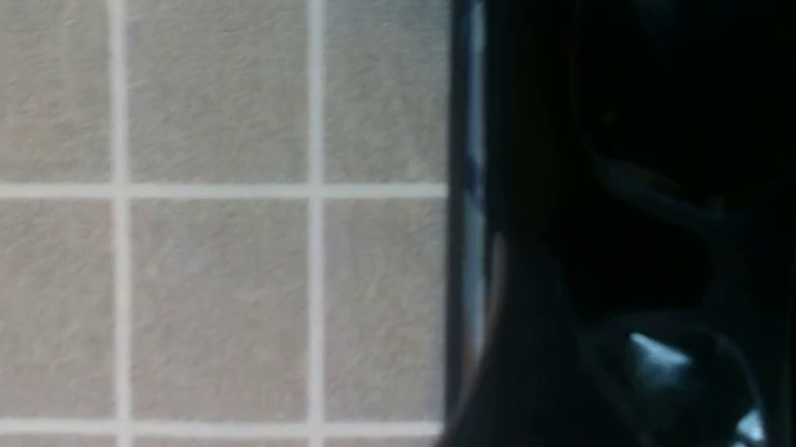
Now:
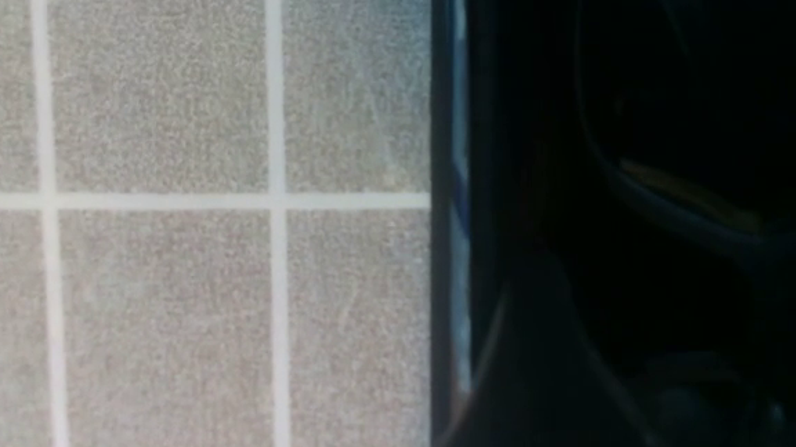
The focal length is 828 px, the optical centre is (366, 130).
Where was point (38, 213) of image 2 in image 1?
[110, 201]
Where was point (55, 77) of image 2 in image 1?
[130, 85]
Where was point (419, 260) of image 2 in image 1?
[436, 242]
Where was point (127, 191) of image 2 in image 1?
[188, 182]
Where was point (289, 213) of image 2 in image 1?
[326, 201]
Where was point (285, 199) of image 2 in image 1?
[322, 189]
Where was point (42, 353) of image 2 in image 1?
[109, 323]
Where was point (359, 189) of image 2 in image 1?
[386, 181]
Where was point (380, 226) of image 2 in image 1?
[404, 213]
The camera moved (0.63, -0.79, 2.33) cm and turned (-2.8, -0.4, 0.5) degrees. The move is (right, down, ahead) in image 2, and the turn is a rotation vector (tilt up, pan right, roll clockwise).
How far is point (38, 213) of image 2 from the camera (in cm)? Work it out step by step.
Same point in image 1: (110, 201)
Lens distortion: small
With the camera's turn undone = (110, 201) rotated by (2.8, 0.4, -0.5) degrees = (118, 162)
Parallax in x = 118 − 38 = 80 px
Pixels from centre = 118 − 366 = -248 px
Depth = (focal length × move right − pixels from centre × move ahead) / parallax = (828 × 0.63 − (-248) × 2.33) / 80 = (521.64 − (-577.84)) / 80 = 1099.48 / 80 = 13.7 cm
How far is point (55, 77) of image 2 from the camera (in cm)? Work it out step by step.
Same point in image 1: (130, 85)
Lens distortion: small
With the camera's turn undone = (130, 85) rotated by (2.8, 0.4, -0.5) degrees = (135, 46)
Parallax in x = 135 − 55 = 80 px
Pixels from centre = 135 − 366 = -231 px
Depth = (focal length × move right − pixels from centre × move ahead) / parallax = (828 × 0.63 − (-231) × 2.33) / 80 = (521.64 − (-538.23)) / 80 = 1059.87 / 80 = 13.2 cm
